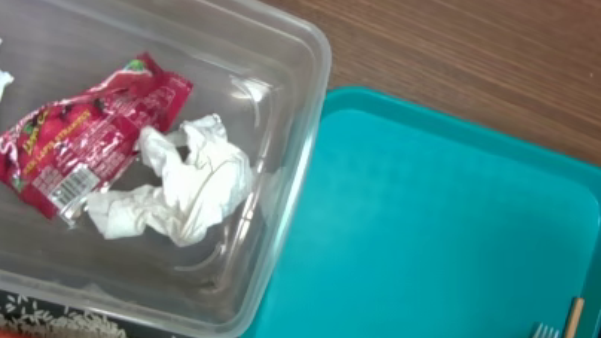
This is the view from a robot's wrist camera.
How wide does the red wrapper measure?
5.9 cm
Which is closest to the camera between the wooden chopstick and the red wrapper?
the red wrapper
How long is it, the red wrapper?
12.2 cm
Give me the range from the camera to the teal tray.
40.1 cm
